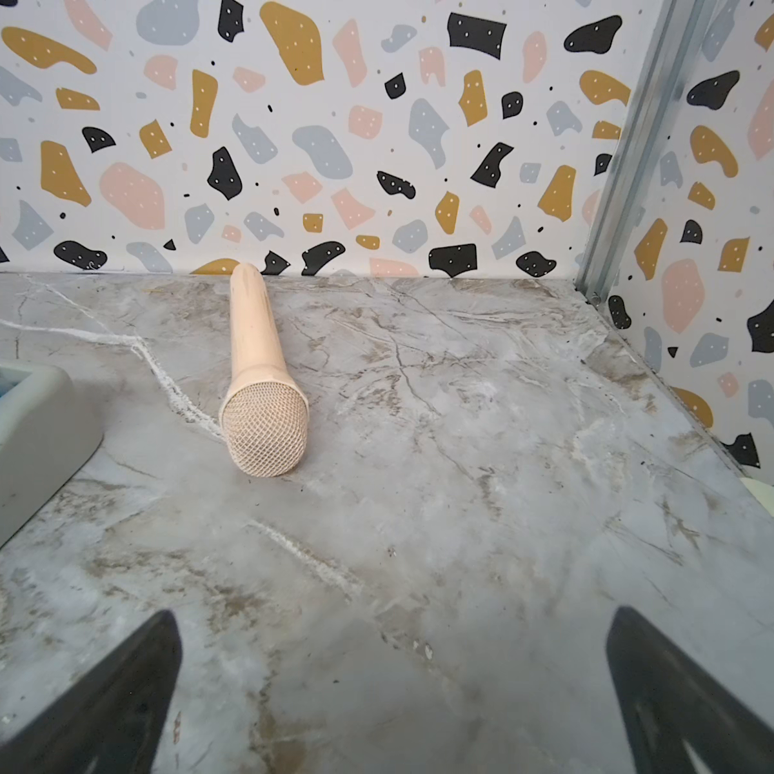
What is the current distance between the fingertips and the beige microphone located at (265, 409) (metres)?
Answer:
0.153
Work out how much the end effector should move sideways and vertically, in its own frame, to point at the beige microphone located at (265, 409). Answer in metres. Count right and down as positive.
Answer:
-0.066, 0.026
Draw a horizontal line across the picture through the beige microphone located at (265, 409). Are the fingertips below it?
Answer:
yes
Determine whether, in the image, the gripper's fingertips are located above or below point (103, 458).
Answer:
below
